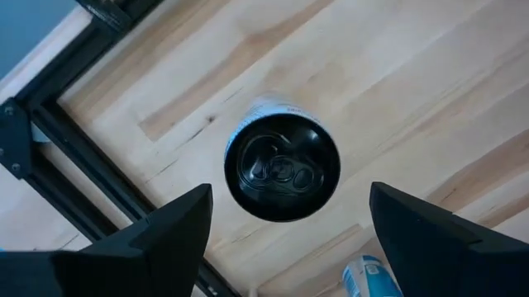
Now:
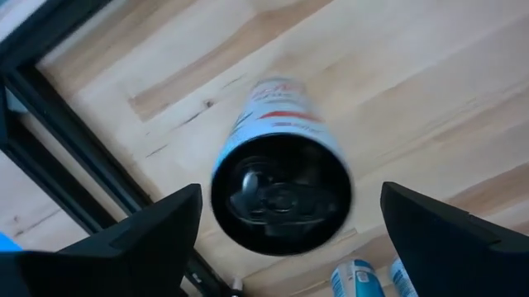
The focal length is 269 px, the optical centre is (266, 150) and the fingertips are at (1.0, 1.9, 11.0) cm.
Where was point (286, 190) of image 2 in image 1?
[286, 162]
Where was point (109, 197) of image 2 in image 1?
[124, 214]
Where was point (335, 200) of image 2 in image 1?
[326, 174]
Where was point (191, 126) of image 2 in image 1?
[196, 141]
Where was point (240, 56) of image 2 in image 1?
[234, 75]
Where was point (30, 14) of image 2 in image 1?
[54, 58]
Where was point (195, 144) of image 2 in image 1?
[201, 158]
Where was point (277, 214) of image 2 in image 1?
[279, 183]
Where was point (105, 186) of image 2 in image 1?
[120, 204]
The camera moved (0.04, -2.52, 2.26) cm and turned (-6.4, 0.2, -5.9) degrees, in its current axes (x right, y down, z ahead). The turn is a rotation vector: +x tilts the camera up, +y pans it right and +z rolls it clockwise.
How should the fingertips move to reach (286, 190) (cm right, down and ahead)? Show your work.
Same point in image 1: (286, 162)
Lens distortion: small
Without the rotation = (286, 162) rotated by (6.4, -0.2, 5.9) degrees = (285, 134)
Parallax in y = 134 - 190 = -56 px
Pixels from centre = 134 - 150 = -16 px
Depth = (focal length * move down - pixels from centre * move ahead) / parallax = (269 * (-2.52) - (-16) * 2.26) / (-56) = (-677.88 - (-36.16)) / (-56) = -641.72 / (-56) = 11.5 cm
Right of the camera = (x - centre x) * depth / focal length = (286 - 266) * 11.5 / 269 = 0.9 cm
Down from the camera = (y - centre y) * depth / focal length = (190 - 150) * 11.5 / 269 = 1.7 cm
From the fingertips = (right, down, depth) - fingertips = (0.9, 1.7, 11.5) - (1.0, 1.9, 11.0) = (-0.1, -0.2, 0.5) cm
Between the fingers? maybe
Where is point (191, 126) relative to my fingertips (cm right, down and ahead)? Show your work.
Same point in image 1: (196, 141)
Lens distortion: small
Without the rotation = (196, 141) rotated by (6.4, -0.2, 5.9) degrees = (197, 103)
Parallax in y = 103 - 126 = -23 px
Pixels from centre = 103 - 150 = -47 px
Depth = (focal length * move down - pixels from centre * move ahead) / parallax = (269 * (-2.52) - (-47) * 2.26) / (-23) = (-677.88 - (-106.22)) / (-23) = -571.66 / (-23) = 24.9 cm
Right of the camera = (x - centre x) * depth / focal length = (191 - 266) * 24.9 / 269 = -6.9 cm
Down from the camera = (y - centre y) * depth / focal length = (126 - 150) * 24.9 / 269 = -2.2 cm
From the fingertips = (right, down, depth) - fingertips = (-6.9, -2.2, 24.9) - (1.0, 1.9, 11.0) = (-7.9, -4.1, 13.9) cm
Between the fingers? no
